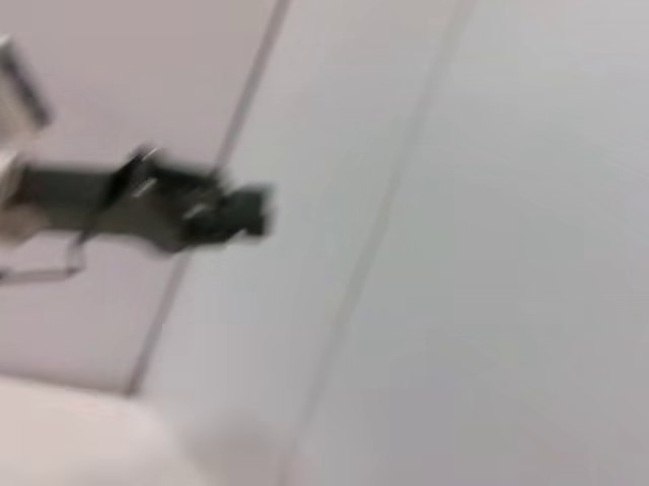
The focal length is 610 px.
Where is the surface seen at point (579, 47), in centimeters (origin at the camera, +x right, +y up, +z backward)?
(21.2, 16.9, -53.1)

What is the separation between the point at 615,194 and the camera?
18.16 inches

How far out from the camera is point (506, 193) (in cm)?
54.6

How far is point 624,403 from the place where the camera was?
0.40 m

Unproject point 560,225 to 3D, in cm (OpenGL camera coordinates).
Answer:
(18.2, 1.5, -49.1)

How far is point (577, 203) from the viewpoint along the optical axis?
48.5 centimetres

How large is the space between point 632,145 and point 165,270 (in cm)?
72.1

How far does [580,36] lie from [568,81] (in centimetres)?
4.2

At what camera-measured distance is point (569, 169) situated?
1.644 feet

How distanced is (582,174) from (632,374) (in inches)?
6.45

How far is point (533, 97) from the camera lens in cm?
55.6

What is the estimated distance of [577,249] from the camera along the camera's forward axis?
475 millimetres

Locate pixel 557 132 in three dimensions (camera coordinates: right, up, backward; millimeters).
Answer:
(191, 95, -523)

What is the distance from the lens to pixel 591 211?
47.3cm

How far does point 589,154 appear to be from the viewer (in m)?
0.49
